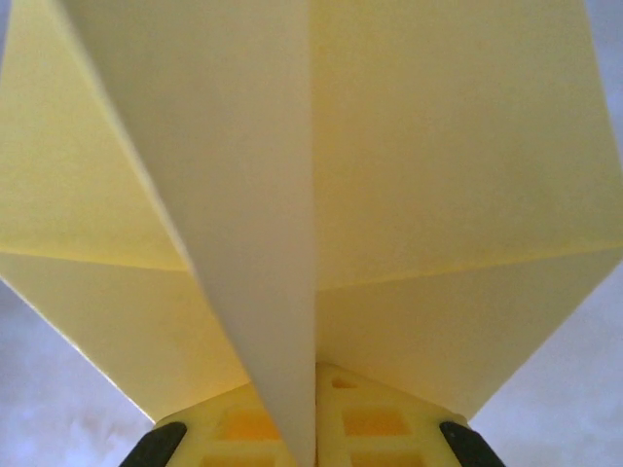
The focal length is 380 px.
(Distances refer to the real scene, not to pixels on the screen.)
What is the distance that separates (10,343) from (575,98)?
0.278 metres

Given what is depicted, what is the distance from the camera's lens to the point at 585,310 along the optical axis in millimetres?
141

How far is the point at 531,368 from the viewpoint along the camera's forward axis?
14.8 centimetres

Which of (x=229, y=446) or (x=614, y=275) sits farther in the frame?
(x=614, y=275)

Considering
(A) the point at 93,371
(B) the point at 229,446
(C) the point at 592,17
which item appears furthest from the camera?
(A) the point at 93,371

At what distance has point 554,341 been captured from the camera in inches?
5.69

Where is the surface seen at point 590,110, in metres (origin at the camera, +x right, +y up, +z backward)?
(0.102, 0.046, -0.138)

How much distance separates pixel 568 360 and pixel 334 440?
0.422 ft

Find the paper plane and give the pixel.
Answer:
(409, 165)

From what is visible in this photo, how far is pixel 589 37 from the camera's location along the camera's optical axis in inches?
5.20

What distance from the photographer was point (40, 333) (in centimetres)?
18.9

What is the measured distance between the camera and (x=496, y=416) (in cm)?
15.4

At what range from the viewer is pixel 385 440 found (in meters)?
0.060

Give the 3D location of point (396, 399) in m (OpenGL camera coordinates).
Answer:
(0.016, -0.031, -0.072)

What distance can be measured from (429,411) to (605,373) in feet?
0.391

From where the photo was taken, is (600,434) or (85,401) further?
(85,401)

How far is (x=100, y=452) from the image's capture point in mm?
195

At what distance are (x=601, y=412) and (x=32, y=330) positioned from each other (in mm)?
256
